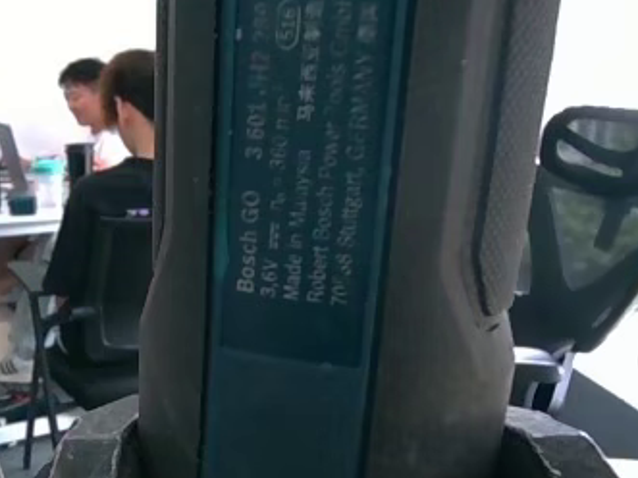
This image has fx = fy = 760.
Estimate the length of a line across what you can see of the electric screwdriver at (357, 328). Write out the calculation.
True size: about 3.4 cm
Endpoints: (144, 319), (510, 336)
Size in the image = sqrt((510 - 144)^2 + (336 - 319)^2) = 366 px
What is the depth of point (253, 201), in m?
0.063
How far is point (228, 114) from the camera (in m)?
0.063
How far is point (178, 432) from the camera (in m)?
0.073
